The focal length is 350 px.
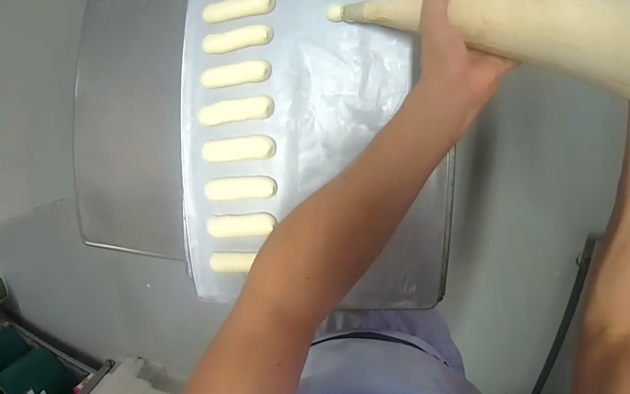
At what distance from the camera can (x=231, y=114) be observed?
1.285ft

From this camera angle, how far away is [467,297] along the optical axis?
4.308 feet

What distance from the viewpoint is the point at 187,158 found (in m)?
0.41

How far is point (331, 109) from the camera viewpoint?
0.39 m

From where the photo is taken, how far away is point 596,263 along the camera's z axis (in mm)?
264

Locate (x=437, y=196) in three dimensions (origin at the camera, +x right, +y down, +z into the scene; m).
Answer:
(0.140, -0.001, 0.379)

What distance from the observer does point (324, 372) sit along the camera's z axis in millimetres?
328

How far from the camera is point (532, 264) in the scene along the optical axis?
1.11m

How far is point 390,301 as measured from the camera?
420 millimetres

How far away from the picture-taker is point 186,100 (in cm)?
39.9

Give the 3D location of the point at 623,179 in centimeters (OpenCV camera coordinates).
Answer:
(30.1, -1.9, 23.7)

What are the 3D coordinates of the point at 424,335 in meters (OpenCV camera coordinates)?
(0.176, 0.229, 0.514)

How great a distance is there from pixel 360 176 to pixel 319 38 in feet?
0.65

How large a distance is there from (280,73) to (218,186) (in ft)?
0.51

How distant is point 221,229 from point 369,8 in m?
0.32

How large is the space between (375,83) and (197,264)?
1.062 feet
